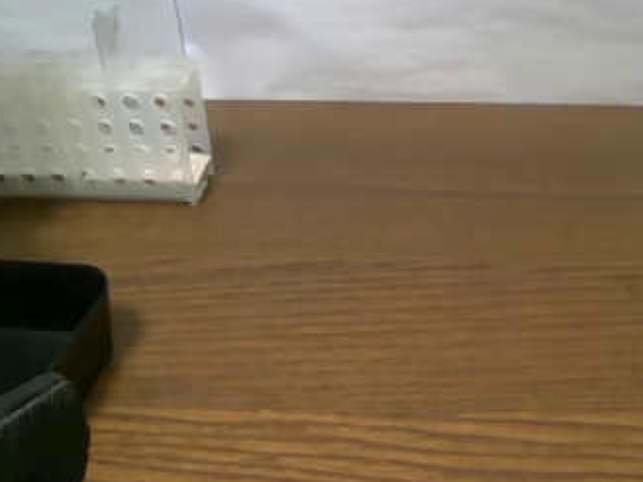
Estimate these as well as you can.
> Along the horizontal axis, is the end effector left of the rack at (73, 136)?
no
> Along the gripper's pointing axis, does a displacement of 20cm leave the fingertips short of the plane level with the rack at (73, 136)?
yes
